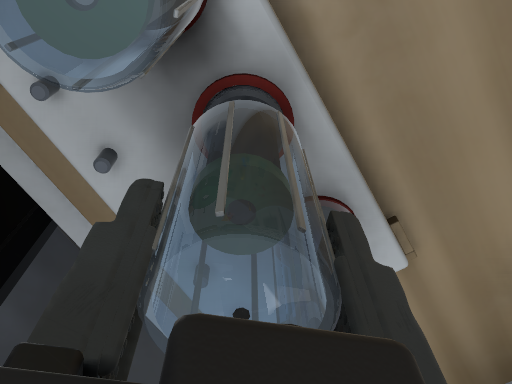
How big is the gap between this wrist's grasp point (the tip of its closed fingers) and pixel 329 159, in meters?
0.125

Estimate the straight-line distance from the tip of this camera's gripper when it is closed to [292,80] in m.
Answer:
0.118

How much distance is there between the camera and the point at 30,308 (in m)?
1.360

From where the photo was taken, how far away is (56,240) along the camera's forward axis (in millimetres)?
1240

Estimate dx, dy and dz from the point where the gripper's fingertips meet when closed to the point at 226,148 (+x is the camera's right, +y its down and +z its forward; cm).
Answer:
(-0.5, -2.8, -0.8)

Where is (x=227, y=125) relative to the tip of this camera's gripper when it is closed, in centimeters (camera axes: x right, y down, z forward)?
(-0.6, -3.9, 1.2)

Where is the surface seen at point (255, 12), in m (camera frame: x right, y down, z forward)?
(0.000, -0.093, 0.228)

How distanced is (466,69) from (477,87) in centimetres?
1.5

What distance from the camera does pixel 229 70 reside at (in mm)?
241

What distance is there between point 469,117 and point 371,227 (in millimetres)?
94

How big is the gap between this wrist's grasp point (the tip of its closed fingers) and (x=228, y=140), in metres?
0.032

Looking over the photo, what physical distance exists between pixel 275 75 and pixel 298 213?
14.1cm

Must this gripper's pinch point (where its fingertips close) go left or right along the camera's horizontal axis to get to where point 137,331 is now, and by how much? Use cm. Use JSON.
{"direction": "left", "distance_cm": 2.7}

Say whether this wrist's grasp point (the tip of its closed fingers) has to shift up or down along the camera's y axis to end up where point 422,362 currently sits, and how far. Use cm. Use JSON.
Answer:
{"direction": "down", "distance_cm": 2.5}

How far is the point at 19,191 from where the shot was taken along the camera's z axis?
68.7 cm

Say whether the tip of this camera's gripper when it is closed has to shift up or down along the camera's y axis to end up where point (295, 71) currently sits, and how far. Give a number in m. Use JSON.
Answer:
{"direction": "up", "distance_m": 0.079}

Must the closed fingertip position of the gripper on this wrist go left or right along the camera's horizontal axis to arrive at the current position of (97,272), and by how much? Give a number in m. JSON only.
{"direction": "left", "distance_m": 0.032}

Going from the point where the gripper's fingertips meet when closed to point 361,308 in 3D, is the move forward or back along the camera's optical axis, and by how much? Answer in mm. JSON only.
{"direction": "back", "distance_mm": 47}

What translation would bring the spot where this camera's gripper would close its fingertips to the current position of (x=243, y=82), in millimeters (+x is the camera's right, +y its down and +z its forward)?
(-2, -73, 83)

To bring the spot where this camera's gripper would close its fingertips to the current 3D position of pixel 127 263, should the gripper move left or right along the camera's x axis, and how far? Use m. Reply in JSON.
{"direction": "left", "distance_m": 0.026}
